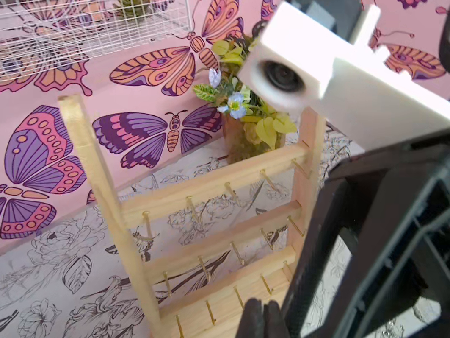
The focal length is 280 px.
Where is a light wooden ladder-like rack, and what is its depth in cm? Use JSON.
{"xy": [193, 328], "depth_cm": 36.1}
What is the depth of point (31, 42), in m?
0.453
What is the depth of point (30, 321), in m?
0.433
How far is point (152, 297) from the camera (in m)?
0.312
